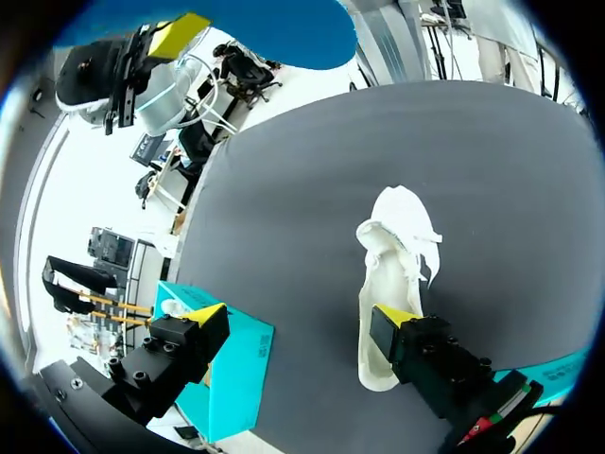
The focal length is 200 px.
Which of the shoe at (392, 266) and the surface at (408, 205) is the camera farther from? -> surface at (408, 205)
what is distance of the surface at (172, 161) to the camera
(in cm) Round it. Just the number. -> 203
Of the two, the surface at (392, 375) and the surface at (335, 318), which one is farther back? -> surface at (335, 318)
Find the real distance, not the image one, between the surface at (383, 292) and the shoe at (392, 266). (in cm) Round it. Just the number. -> 3
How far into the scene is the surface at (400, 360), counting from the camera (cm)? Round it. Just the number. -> 6
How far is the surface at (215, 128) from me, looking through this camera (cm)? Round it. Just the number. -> 299
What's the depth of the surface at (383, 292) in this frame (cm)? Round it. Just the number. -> 20
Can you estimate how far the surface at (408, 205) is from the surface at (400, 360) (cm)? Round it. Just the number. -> 23
